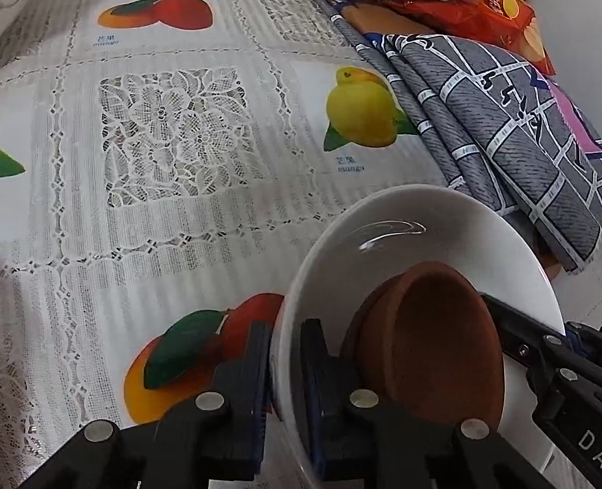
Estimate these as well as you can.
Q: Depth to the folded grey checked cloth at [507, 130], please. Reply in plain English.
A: Maybe 0.173 m.
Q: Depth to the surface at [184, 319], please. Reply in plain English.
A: Maybe 0.133 m.
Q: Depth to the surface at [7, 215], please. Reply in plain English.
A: Maybe 0.120 m.
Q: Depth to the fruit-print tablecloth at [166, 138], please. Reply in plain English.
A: Maybe 0.161 m.
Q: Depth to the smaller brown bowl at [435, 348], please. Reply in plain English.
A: Maybe 0.121 m.
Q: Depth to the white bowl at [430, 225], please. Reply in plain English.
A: Maybe 0.128 m.
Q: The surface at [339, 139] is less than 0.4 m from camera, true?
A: yes
